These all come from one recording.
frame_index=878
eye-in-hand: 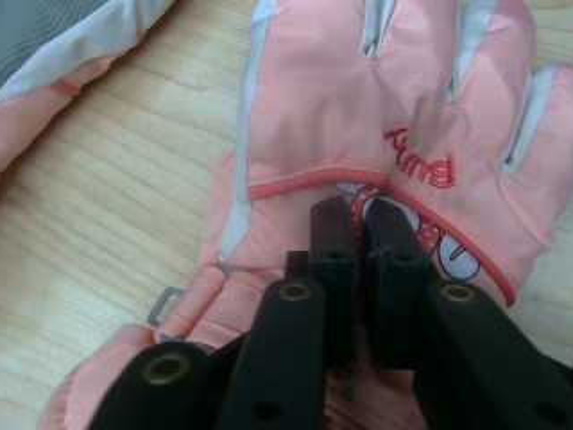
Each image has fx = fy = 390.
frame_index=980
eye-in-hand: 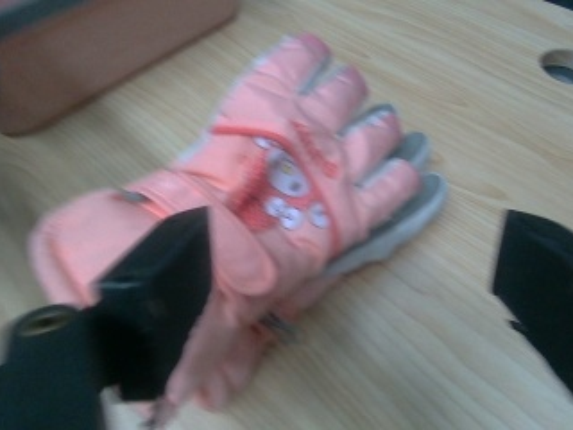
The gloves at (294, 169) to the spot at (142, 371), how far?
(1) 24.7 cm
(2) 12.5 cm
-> 2
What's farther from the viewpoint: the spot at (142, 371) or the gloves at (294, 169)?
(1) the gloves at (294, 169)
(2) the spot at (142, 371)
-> 1
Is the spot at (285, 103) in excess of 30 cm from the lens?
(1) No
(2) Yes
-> 1
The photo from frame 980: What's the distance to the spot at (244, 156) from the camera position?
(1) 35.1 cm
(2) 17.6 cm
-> 2
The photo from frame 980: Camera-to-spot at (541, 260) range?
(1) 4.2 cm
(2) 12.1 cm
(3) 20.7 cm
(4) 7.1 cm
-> 4
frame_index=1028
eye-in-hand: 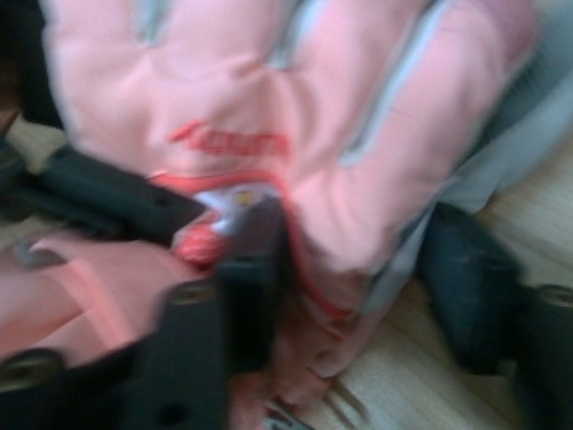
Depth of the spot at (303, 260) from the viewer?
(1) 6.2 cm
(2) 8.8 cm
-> 2
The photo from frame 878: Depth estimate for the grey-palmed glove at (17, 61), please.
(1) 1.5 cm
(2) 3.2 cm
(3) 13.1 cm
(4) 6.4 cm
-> 3
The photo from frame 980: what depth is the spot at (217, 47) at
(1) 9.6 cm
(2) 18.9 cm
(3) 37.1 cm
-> 3
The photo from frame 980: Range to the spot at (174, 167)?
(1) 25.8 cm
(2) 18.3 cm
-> 2
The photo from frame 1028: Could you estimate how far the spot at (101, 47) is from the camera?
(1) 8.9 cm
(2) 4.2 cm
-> 1
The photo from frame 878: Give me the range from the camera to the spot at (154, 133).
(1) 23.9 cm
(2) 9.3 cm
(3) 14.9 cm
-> 3
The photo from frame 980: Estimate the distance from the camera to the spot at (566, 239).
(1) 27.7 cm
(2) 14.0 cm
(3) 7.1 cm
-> 3
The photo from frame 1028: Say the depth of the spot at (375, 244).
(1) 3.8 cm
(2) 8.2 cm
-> 2
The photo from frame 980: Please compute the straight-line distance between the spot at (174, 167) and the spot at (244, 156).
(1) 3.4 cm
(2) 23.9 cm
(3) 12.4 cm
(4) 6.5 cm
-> 1
